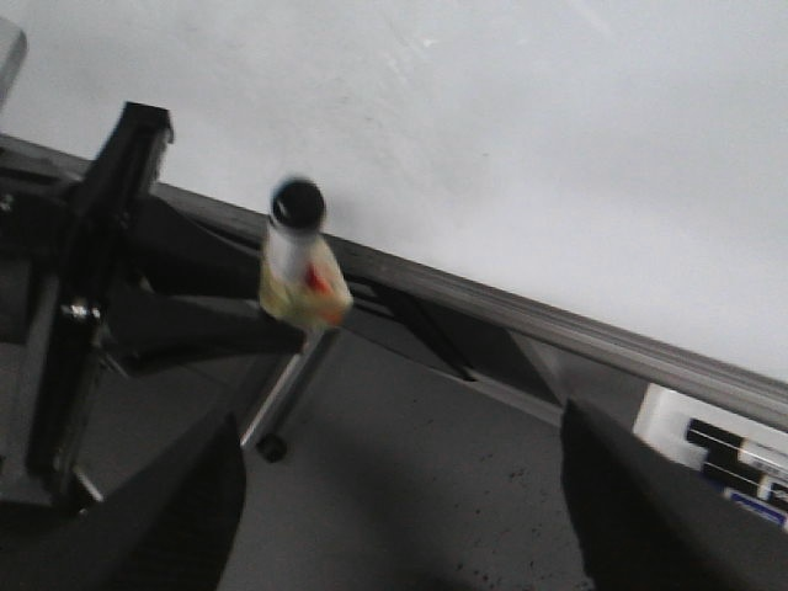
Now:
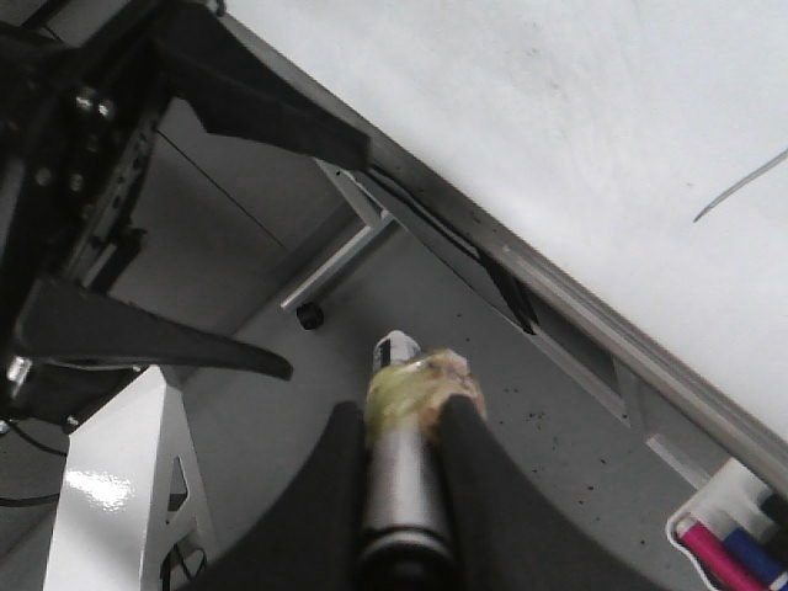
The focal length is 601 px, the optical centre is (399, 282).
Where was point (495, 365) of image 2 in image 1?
[464, 437]
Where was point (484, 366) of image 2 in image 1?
[455, 443]
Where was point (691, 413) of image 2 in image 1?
[560, 341]
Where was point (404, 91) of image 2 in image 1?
[263, 170]
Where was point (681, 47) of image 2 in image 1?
[441, 53]
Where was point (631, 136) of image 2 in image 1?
[435, 134]
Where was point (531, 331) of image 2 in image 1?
[471, 378]
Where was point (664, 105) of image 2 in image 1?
[447, 101]
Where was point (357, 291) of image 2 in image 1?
[313, 409]
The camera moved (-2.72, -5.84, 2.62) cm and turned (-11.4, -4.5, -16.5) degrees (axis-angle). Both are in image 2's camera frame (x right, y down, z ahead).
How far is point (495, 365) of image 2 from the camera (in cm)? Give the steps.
Same point in image 1: (464, 437)
Lens distortion: small
Corrected for the turn = (464, 437) rotated by (11.4, 4.5, 16.5) degrees = (480, 335)
Disparity in y = 335 - 365 = -30 px
Pixels from centre = 335 - 282 = 53 px
Depth = (focal length × move down - pixels from centre × move ahead) / disparity = (601 × (-5.84) - 53 × 2.62) / (-30) = (-3509.84 - 138.86) / (-30) = -3648.7 / (-30) = 121.6 cm
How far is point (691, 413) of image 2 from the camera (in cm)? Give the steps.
Same point in image 1: (560, 341)
Lens distortion: small
Corrected for the turn = (560, 341) rotated by (11.4, 4.5, 16.5) degrees = (603, 274)
Disparity in y = 274 - 413 = -139 px
Pixels from centre = 274 - 282 = -8 px
Depth = (focal length × move down - pixels from centre × move ahead) / disparity = (601 × (-5.84) - (-8) × 2.62) / (-139) = (-3509.84 - (-20.96)) / (-139) = -3488.88 / (-139) = 25.1 cm
